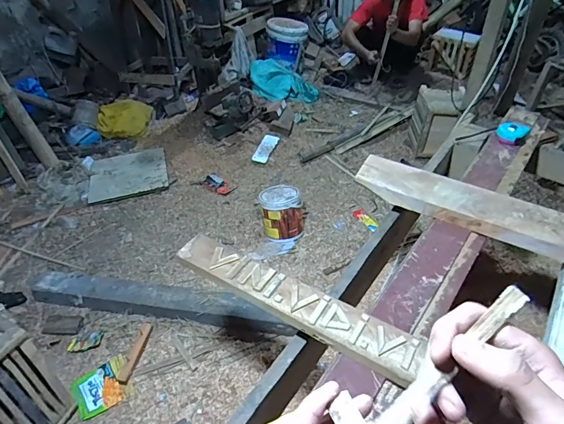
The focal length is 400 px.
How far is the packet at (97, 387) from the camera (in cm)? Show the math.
Edge pixels: (71, 391), (126, 358)
Real size ≈ 21.1 cm
Size in pixels = sqrt((126 - 71)^2 + (391 - 358)^2) = 64 px
Depth = focal length * real size / size in pixels = 400 * 21.1 / 64 = 131.9 cm
